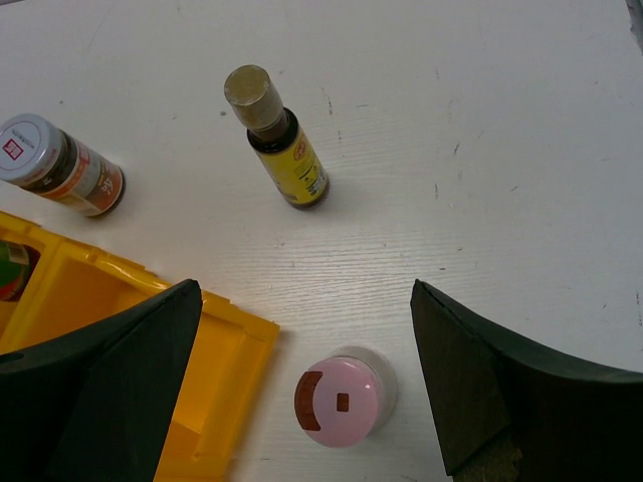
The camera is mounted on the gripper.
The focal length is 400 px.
how far is the hand from the silver-lidded jar @ x=43, y=160 at the finger tips
(in millimeters) No need to be exact. Reply in plain English.
Straight-line range from the fingertips to the silver-lidded jar @ x=43, y=160: 289 mm.
Is the small brownish-topped bottle @ x=277, y=140 positioned less than 80 mm from the arm's fingertips? True or false?
false
Where does the yellow tray @ x=81, y=283 sit, left or right, with respect to the gripper? Reply in plain English.
In this image, the yellow tray @ x=81, y=283 sits on the gripper's left.
Along the tool's pointing axis, how far past the tip is the yellow tray @ x=81, y=283 (millimeters)? No need to be exact. Reply in plain English.
In the pointing direction, the distance still to close between the jaws and the yellow tray @ x=81, y=283 is 100 mm.
